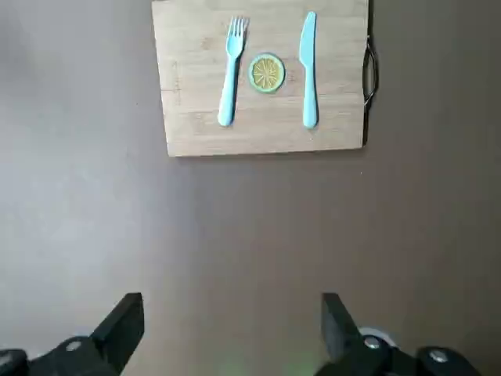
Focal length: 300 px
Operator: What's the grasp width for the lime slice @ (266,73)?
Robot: About 2.3 inches, judging by the image.
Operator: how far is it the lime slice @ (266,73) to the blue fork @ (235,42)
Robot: Just about 2.7 inches.
